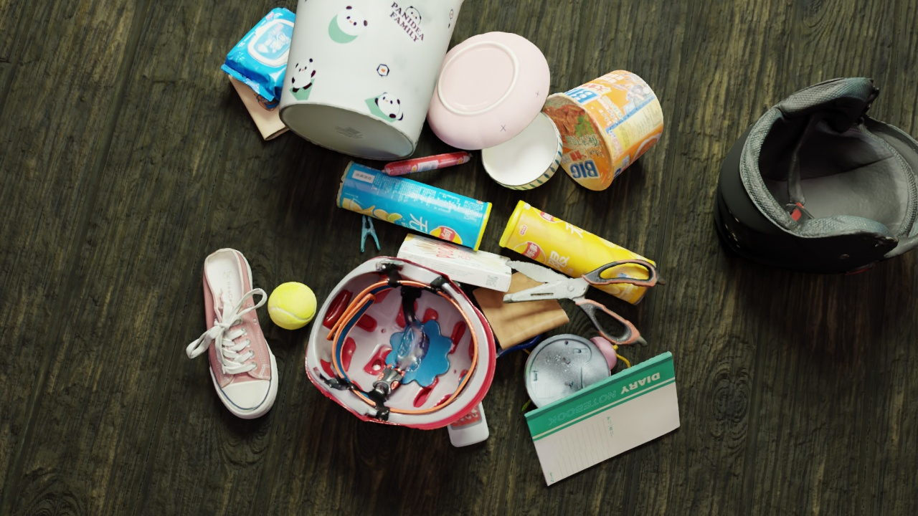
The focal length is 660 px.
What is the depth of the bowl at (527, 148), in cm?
94.9
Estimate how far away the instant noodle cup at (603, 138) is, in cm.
93.4
